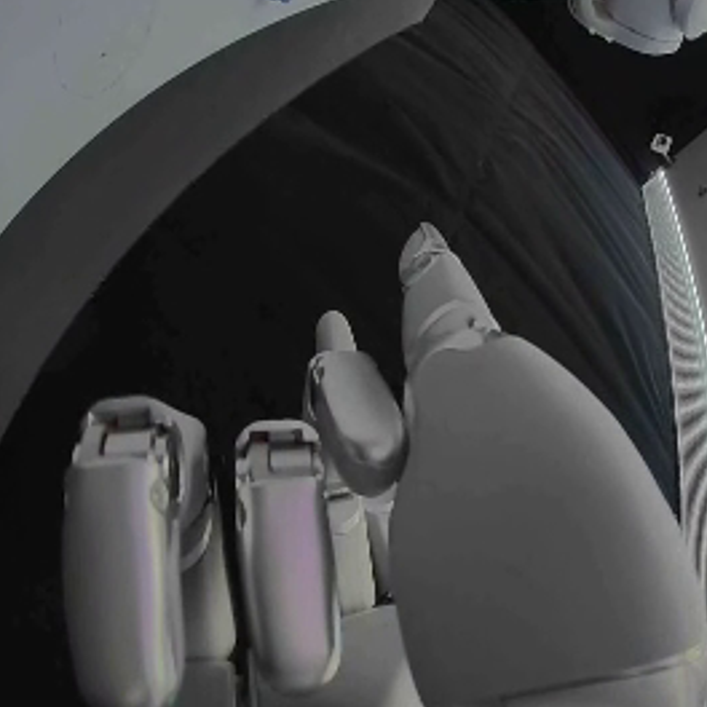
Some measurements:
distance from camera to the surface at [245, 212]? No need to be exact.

about 58 cm

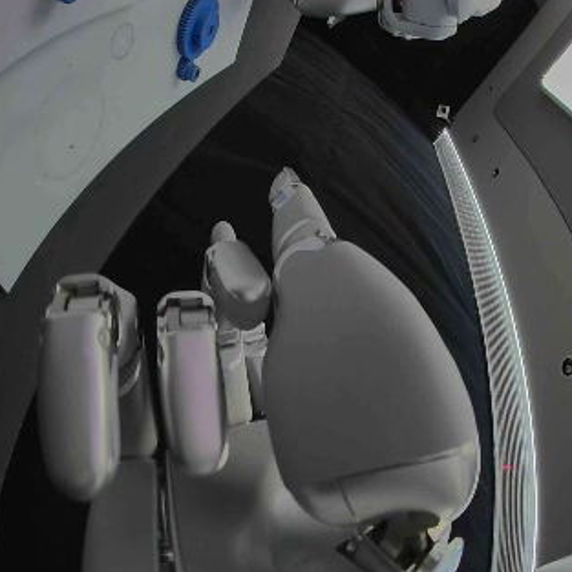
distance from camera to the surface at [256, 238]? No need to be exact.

about 65 cm

